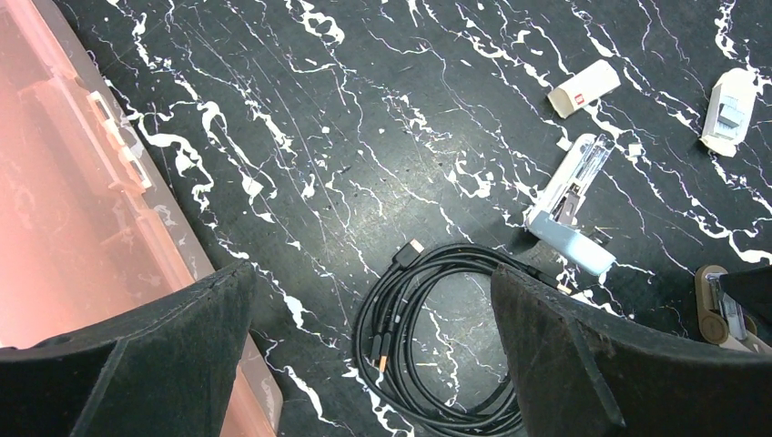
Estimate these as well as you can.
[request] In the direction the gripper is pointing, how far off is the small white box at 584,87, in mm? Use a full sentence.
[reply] The approach-axis offset between the TCP and the small white box at 584,87 is 226 mm.
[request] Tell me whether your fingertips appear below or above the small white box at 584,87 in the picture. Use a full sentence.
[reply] The fingertips appear below the small white box at 584,87 in the picture.
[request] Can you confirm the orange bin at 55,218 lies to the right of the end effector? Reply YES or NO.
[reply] NO
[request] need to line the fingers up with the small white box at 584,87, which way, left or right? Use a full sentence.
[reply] The lateral correction needed for the small white box at 584,87 is to the right.
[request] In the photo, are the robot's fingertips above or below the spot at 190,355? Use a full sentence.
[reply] The robot's fingertips appear above the spot at 190,355 in the photo.
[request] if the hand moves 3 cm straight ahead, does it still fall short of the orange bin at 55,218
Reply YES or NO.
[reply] YES
